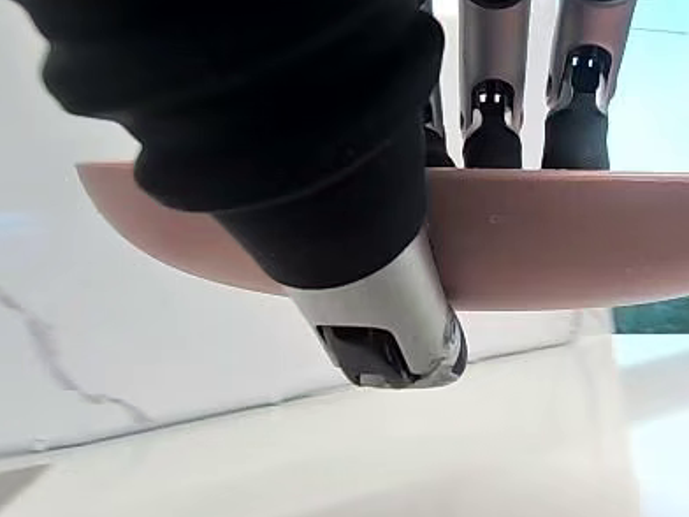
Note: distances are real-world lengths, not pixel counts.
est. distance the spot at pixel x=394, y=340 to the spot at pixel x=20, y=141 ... 50 cm
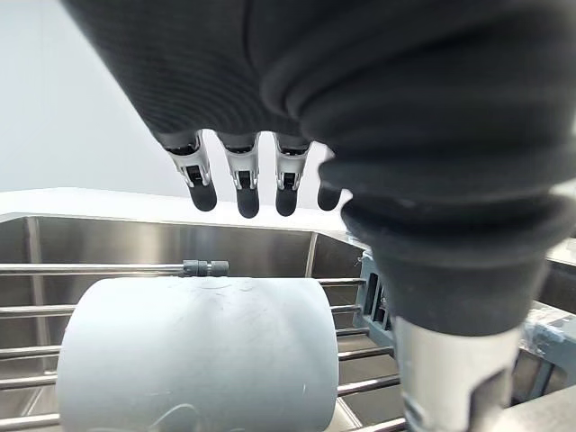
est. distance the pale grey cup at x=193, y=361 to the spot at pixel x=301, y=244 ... 38 cm
